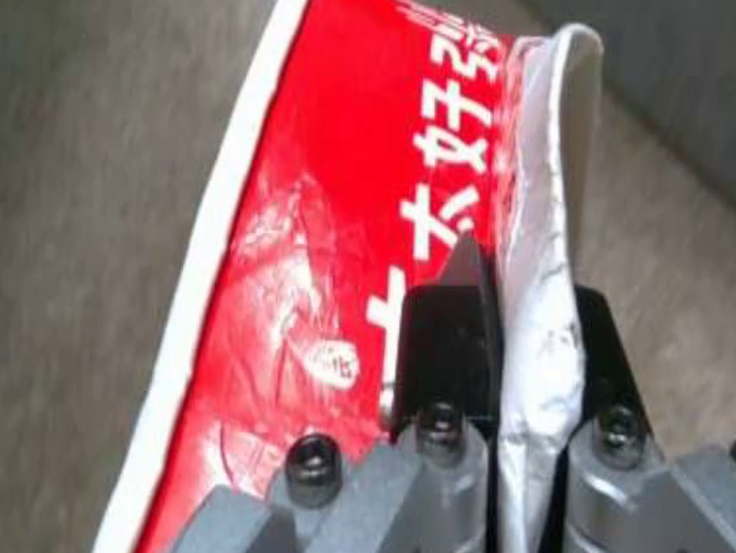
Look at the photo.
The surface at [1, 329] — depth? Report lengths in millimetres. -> 228 millimetres.
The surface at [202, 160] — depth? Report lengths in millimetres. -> 265 millimetres.
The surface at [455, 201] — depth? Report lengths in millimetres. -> 156 millimetres.
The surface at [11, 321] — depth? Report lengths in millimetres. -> 230 millimetres.
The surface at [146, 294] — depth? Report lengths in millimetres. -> 236 millimetres.
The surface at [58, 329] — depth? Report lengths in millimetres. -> 229 millimetres.
